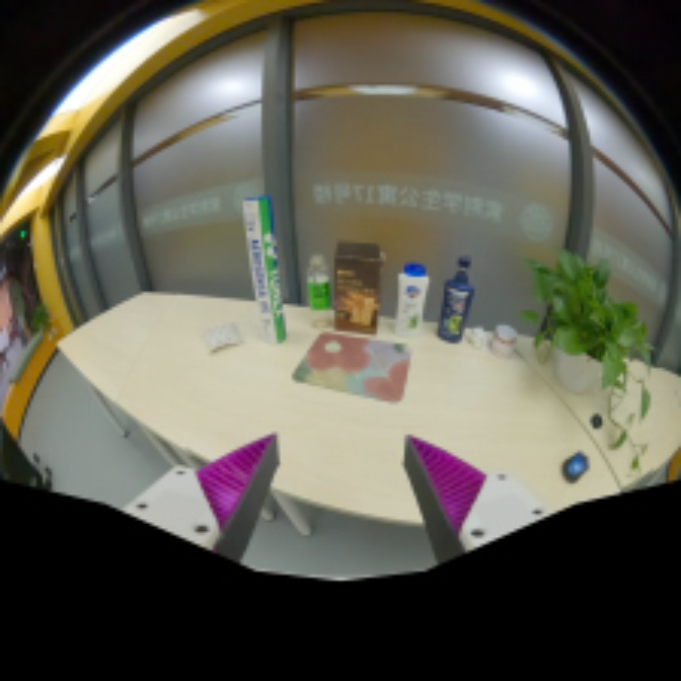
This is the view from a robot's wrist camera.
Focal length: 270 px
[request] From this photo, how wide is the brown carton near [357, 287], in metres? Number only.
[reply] 0.110
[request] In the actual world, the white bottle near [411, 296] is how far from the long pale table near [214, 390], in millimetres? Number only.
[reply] 539
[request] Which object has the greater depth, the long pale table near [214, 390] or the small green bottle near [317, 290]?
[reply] small green bottle
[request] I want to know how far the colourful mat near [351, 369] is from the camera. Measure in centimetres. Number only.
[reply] 62.5
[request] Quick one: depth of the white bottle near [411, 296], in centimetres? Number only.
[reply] 65.9
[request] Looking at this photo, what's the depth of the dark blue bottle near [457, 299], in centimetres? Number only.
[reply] 63.0
